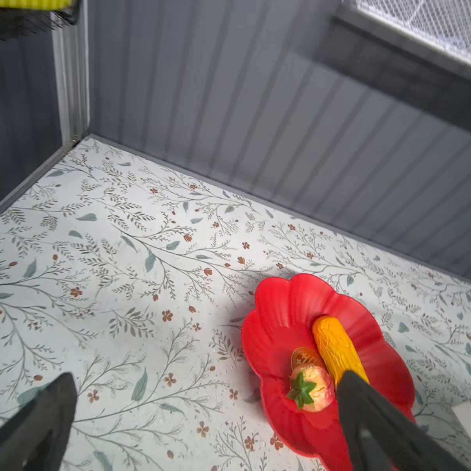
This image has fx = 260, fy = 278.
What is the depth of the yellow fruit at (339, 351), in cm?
35.9
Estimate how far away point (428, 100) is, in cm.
47.6
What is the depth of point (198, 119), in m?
0.572
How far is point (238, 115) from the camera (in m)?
0.552
